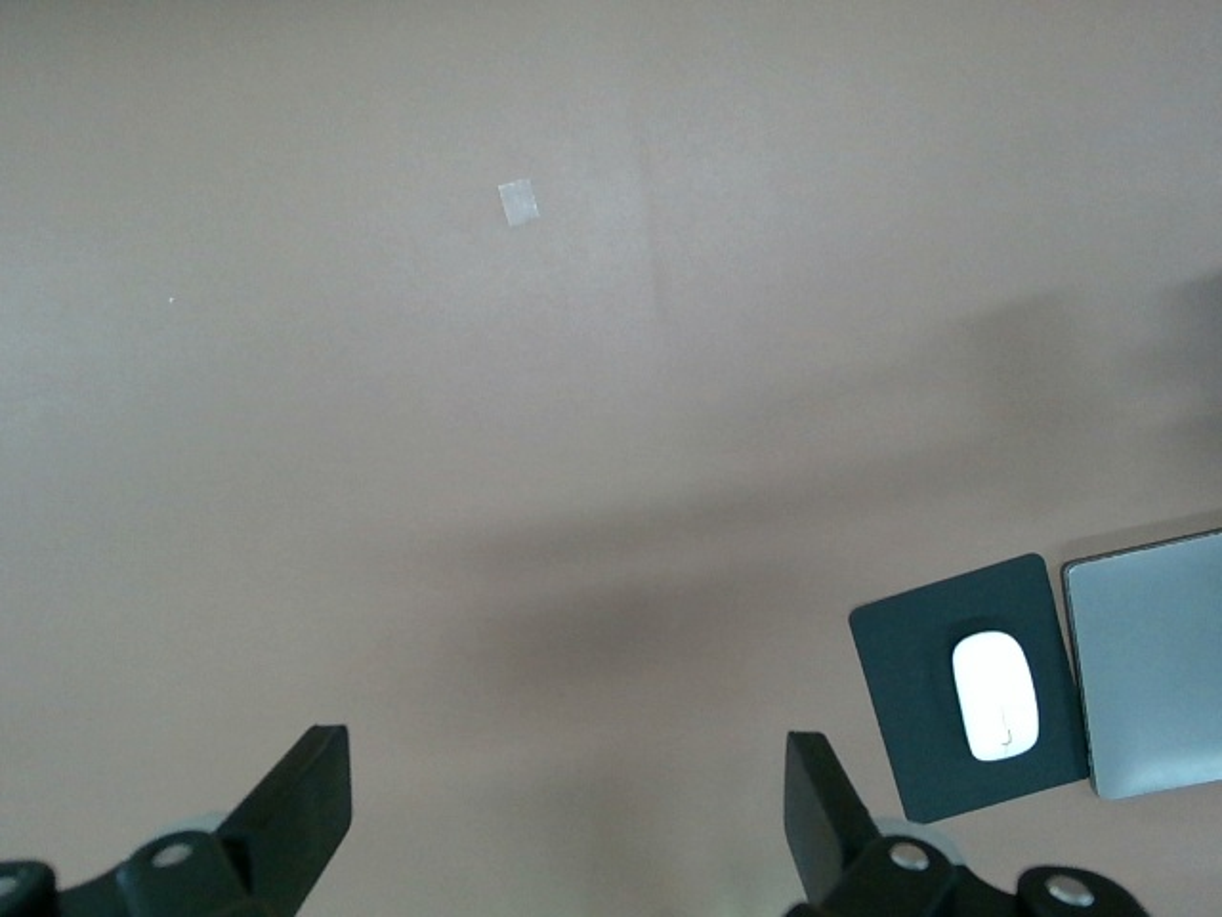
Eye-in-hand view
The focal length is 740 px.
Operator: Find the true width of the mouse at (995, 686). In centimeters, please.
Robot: about 6.0 cm
